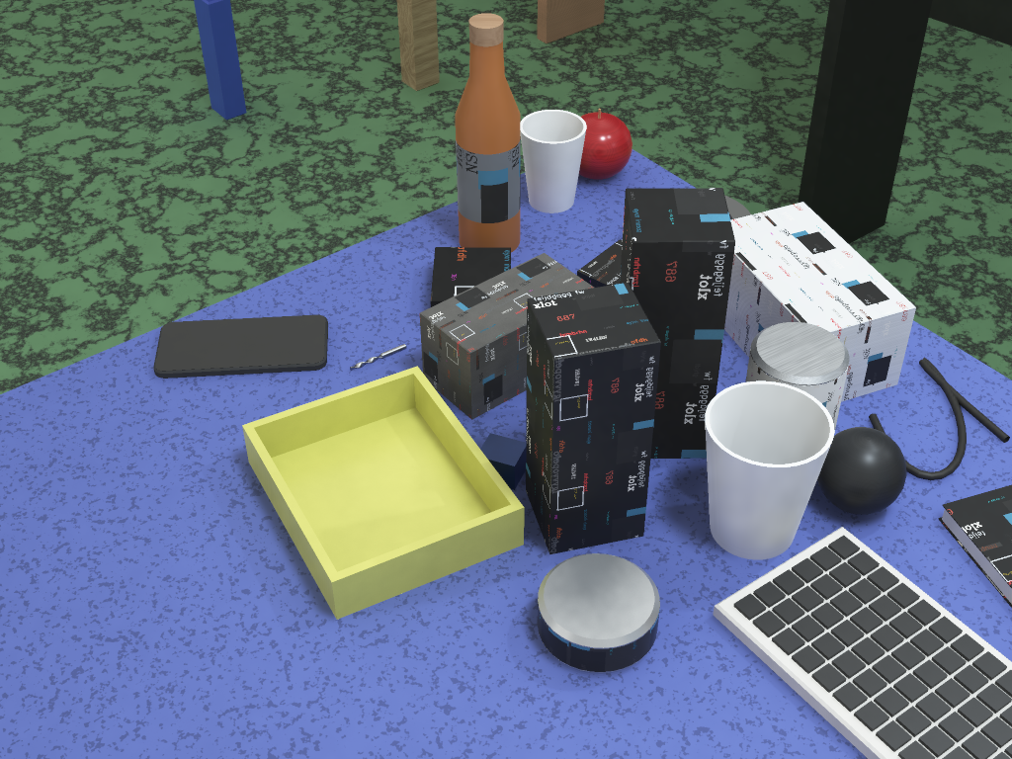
A gripper closing on the can seen at [598, 613] needs an opening of about 83 millimetres.
The breadth of the cup seen at [759, 491] is about 78 millimetres.
The length of the cup seen at [759, 491] is about 131 millimetres.
The camera sees the ball at a depth of 1001 millimetres.
